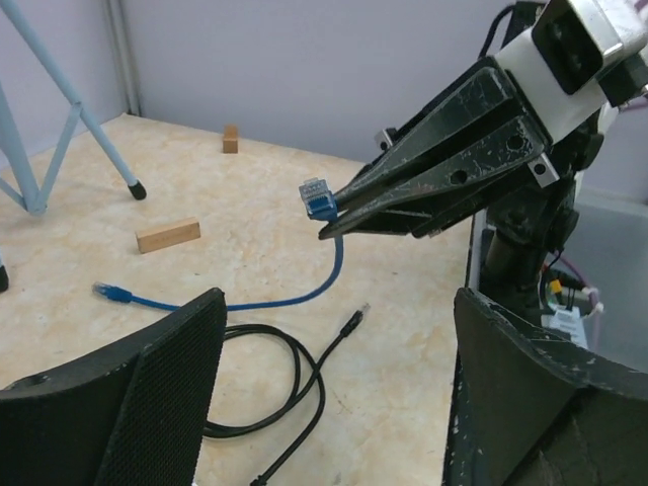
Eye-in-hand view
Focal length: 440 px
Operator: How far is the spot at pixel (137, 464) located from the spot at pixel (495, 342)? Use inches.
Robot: Around 3.2 inches
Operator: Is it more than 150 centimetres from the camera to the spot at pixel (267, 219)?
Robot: No
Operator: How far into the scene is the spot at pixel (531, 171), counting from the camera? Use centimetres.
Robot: Around 23.8 centimetres
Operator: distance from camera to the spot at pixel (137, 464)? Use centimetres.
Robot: Around 8.4 centimetres
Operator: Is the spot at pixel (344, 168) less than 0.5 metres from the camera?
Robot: No
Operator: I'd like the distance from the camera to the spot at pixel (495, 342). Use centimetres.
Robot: Around 10.5 centimetres
